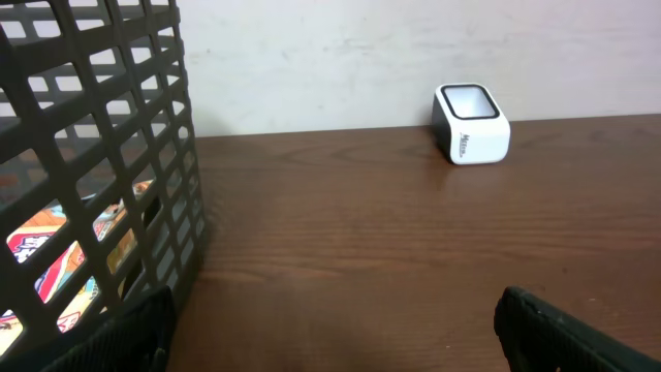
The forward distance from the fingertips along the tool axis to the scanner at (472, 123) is 38.5 centimeters.
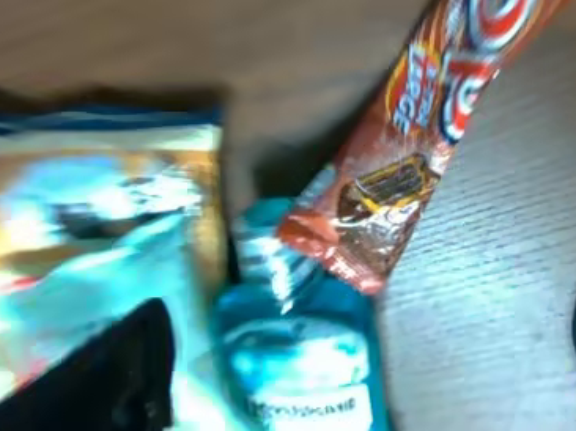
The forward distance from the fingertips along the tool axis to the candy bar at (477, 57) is 10.2 centimeters.
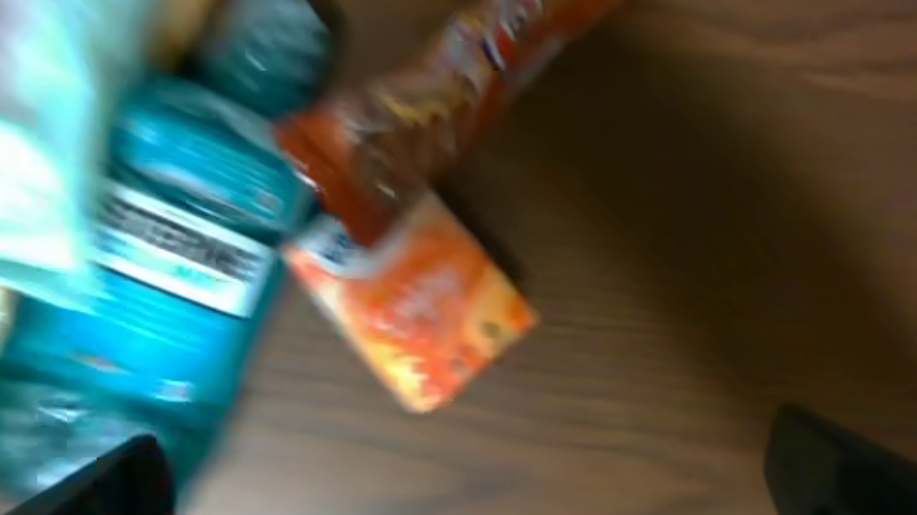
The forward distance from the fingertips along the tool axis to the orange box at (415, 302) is 10.6 centimeters.
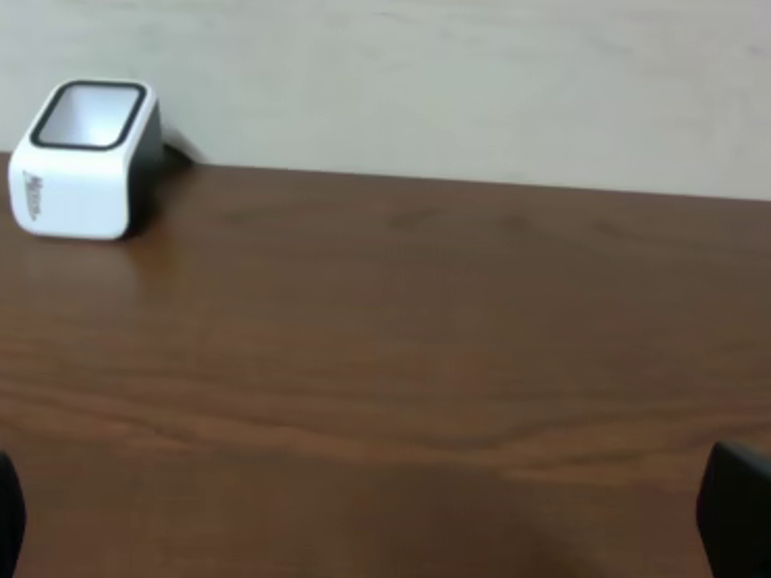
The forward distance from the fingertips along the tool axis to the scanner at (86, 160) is 37.3 centimeters.
